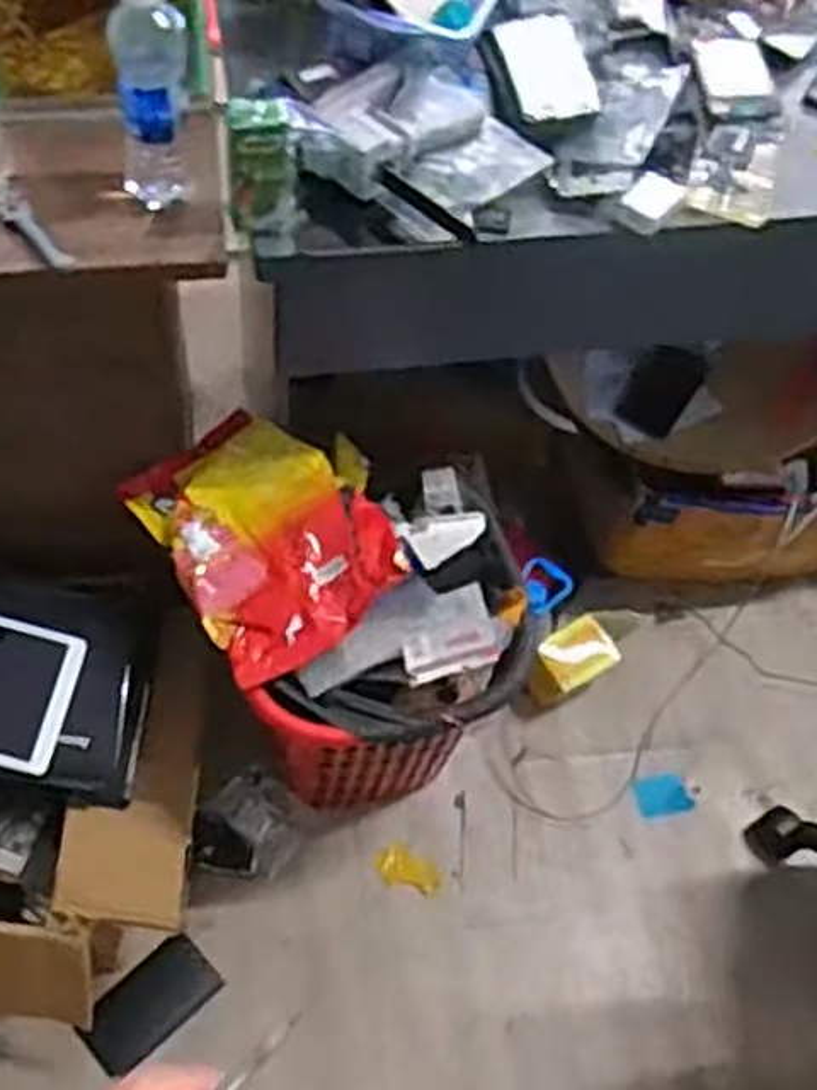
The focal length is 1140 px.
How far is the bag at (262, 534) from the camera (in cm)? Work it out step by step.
Edges: (211, 430), (342, 638)
Physical size ≈ 26.9 cm
Size in pixels = √((342 − 211)² + (638 − 430)²) = 246 px
Depth = focal length × physical size / size in pixels = 1140 × 26.9 / 246 = 124.7 cm
